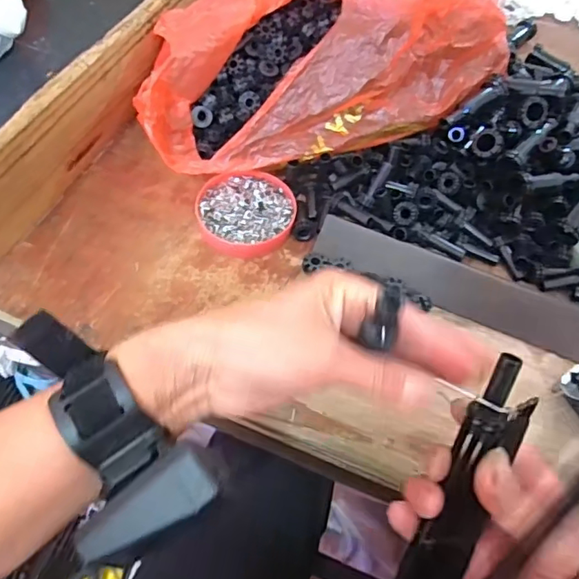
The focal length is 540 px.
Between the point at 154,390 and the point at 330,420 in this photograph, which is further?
the point at 330,420

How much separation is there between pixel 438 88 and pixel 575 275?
0.193 meters

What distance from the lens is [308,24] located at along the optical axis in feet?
1.646

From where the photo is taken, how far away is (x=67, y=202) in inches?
17.69

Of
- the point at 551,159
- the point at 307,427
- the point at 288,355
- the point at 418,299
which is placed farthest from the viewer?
the point at 551,159

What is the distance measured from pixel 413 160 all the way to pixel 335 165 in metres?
0.072

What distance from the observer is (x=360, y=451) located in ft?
1.180

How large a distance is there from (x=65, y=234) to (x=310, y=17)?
304 millimetres

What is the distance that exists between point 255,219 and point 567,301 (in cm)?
25.8

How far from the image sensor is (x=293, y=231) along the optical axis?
1.439ft

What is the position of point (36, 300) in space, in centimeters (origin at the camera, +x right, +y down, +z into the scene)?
(-18.7, 0.8, 39.5)

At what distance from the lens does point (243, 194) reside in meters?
0.453

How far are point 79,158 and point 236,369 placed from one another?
29.4 cm

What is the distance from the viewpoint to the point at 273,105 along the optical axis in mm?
422

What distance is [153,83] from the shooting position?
1.392ft

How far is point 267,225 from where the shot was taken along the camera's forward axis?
44.2 cm

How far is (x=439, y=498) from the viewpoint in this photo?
264 mm

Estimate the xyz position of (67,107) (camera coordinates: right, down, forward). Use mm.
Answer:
(-171, -141, 404)

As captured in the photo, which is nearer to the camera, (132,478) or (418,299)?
(132,478)

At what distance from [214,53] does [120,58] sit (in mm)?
80

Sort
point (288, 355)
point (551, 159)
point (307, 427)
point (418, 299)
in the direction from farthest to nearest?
1. point (551, 159)
2. point (418, 299)
3. point (307, 427)
4. point (288, 355)

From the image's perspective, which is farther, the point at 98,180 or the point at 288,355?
the point at 98,180

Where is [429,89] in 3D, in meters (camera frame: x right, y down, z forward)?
(0.121, -0.173, 0.459)
